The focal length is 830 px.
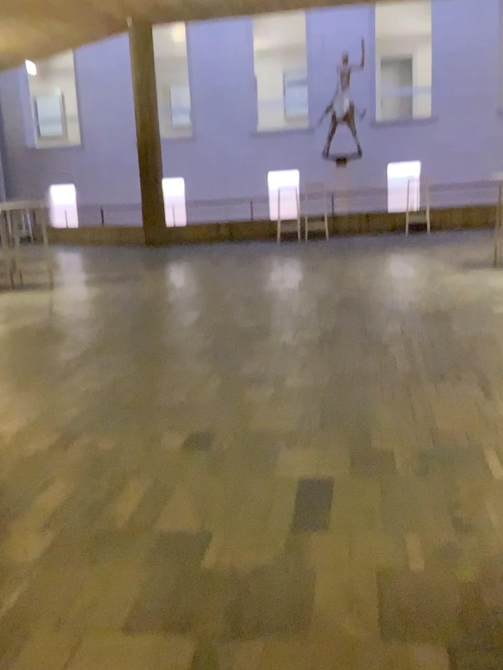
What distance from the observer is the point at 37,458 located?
414 centimetres

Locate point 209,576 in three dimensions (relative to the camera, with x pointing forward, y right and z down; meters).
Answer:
(2.83, -0.14, 0.83)

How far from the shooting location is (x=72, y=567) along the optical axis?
2.93 m

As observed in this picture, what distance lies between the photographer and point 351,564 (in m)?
2.86

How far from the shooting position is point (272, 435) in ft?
14.3

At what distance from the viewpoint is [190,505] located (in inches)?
136

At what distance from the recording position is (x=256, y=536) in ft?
10.3

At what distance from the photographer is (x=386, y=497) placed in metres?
3.45

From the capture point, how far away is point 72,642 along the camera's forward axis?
2.44m

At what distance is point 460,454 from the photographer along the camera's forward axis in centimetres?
392
